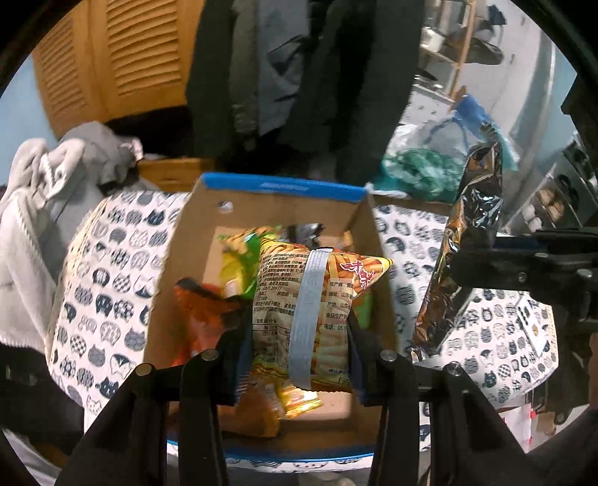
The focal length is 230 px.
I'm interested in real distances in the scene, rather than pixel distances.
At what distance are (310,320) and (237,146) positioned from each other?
583 mm

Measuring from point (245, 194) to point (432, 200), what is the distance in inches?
20.22

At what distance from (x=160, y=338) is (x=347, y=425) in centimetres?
24.1

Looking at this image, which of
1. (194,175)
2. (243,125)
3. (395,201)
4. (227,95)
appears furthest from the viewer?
(194,175)

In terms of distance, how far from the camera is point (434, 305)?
4.95 inches

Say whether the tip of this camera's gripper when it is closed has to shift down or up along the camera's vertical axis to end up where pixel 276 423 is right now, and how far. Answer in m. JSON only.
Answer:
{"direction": "down", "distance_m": 0.125}

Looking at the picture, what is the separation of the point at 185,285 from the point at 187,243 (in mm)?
76

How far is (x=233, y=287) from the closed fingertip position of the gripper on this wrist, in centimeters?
14.2

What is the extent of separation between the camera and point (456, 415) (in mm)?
44

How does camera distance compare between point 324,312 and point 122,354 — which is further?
point 122,354

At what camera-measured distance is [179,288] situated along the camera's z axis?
0.190 m

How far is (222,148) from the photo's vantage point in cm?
52.9

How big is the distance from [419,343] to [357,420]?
0.543 feet

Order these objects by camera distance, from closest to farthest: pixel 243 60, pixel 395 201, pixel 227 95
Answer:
pixel 243 60, pixel 227 95, pixel 395 201

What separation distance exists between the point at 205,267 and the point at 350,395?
0.885 ft

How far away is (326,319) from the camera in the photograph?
0.322 feet

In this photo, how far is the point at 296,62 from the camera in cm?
41.3

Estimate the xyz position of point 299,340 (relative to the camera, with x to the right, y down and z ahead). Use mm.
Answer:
(1, 38, 94)

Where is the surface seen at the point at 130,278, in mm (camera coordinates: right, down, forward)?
(-272, 43, 300)

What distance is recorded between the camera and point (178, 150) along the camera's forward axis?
2.302 feet

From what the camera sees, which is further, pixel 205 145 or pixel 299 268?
pixel 205 145

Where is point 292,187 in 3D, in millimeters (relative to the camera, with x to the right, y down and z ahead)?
(-7, -83, 288)

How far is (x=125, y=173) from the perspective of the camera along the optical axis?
21.54 inches

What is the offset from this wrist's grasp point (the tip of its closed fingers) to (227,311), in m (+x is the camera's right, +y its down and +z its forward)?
(-0.058, 0.015, 0.049)

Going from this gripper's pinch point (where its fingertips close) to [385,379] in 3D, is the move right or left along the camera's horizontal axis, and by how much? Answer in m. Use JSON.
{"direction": "right", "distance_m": 0.032}

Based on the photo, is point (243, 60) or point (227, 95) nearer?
point (243, 60)

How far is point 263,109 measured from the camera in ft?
1.500
